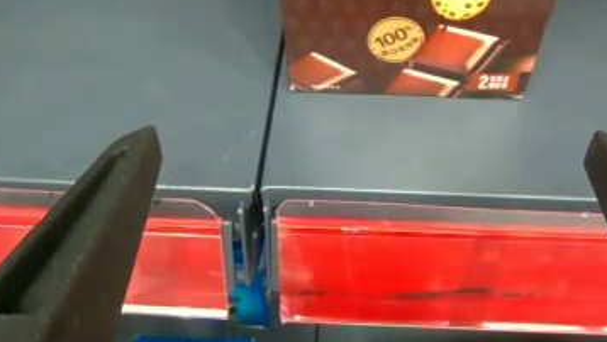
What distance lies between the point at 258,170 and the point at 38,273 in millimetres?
118

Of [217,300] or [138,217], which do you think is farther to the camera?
[217,300]

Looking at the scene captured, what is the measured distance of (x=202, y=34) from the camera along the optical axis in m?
0.244

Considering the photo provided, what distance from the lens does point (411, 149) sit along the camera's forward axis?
19.7cm

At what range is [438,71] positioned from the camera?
0.674 feet

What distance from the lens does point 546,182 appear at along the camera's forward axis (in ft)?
0.606

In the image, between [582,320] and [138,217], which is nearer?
[138,217]

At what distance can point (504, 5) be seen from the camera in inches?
7.23

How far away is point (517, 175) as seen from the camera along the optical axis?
0.187 m

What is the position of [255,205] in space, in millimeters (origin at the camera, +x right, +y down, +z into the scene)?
(-17, 12, 195)

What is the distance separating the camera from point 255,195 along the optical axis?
0.193 meters

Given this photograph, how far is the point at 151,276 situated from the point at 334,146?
8.2cm

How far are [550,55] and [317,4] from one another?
104 millimetres

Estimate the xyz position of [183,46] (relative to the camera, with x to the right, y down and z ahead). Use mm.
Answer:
(-51, -53, 240)

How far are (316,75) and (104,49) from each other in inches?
3.77

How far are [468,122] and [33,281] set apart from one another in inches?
6.36

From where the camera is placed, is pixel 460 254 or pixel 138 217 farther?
pixel 460 254

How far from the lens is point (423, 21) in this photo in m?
0.191

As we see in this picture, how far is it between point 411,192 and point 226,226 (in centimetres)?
6.4

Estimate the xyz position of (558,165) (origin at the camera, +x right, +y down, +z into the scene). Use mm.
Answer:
(89, -2, 189)

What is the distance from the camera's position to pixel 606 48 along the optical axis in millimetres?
225
